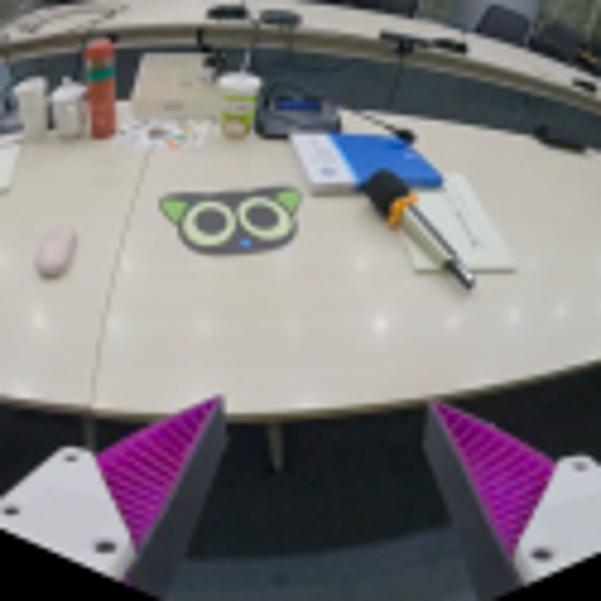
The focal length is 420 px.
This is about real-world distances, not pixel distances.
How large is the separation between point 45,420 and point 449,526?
130.3 centimetres

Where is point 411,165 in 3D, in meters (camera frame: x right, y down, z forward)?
(0.234, -0.284, 0.841)

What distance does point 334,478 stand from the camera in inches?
45.73

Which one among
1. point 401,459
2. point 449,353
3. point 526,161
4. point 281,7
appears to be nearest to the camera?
point 449,353

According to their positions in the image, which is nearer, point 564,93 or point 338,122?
point 338,122

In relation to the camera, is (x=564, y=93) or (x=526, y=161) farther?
(x=564, y=93)

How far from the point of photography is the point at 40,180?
0.695 metres

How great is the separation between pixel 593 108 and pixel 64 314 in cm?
303.2

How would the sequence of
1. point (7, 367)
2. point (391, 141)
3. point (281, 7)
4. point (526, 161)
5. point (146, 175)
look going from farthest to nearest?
point (281, 7) → point (526, 161) → point (391, 141) → point (146, 175) → point (7, 367)

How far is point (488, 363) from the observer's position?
0.562 meters

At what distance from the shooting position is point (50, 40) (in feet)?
4.799

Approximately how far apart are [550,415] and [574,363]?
0.966 meters

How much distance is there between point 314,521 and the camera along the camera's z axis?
1.067 m

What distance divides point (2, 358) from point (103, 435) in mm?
779

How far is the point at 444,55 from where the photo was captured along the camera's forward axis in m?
1.816

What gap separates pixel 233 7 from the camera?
1.647 m

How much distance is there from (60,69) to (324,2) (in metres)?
2.055

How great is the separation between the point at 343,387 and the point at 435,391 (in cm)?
12.2

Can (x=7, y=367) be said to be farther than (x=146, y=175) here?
No

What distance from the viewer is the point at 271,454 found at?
1.132 m

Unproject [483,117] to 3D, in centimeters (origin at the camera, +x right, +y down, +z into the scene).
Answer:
(152.0, -149.6, 303.0)

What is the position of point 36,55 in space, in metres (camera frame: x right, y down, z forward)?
(-1.359, -1.152, 1.503)

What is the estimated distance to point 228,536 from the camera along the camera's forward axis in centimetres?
100.5
